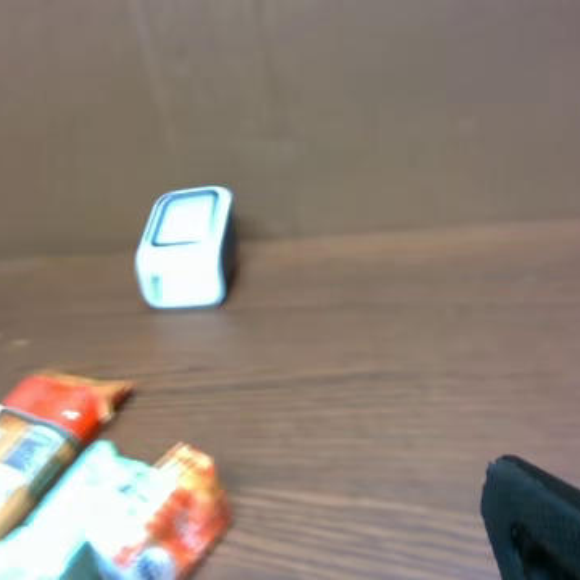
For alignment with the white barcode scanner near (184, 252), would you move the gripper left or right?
left

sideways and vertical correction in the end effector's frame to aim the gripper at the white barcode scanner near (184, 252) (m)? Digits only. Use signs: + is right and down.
[-0.055, 0.116]

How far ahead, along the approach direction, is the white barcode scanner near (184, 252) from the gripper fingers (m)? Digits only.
0.427

